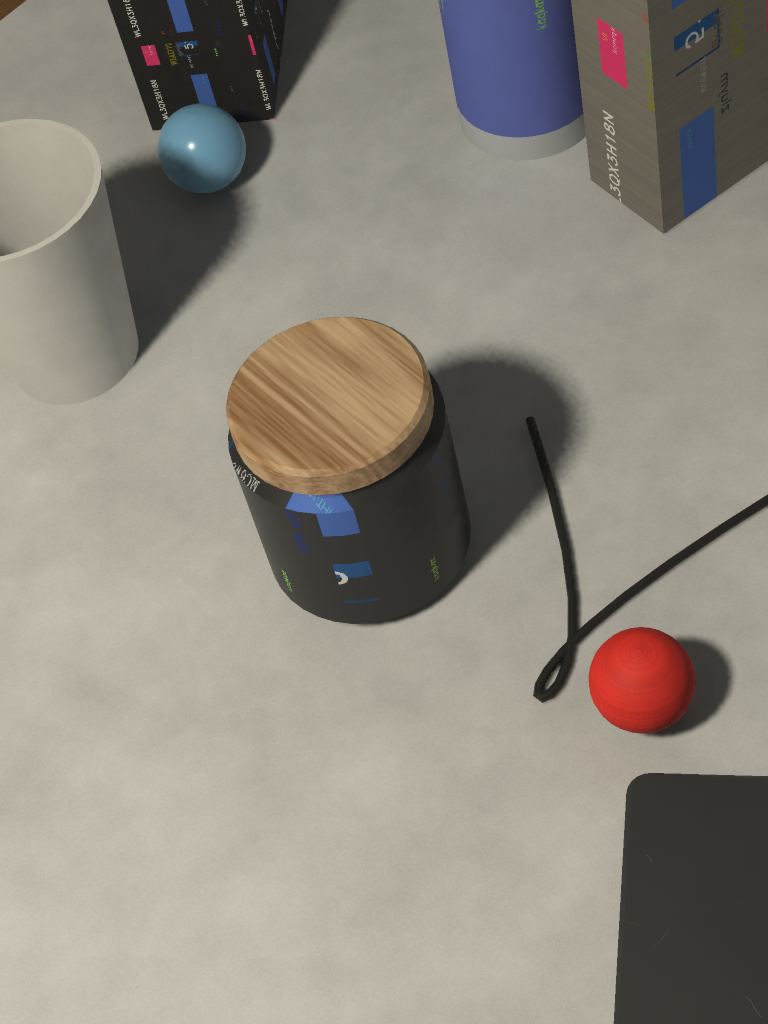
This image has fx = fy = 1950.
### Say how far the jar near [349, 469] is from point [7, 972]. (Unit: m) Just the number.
0.227

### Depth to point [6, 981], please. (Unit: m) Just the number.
0.723

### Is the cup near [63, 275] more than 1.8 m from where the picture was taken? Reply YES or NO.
NO

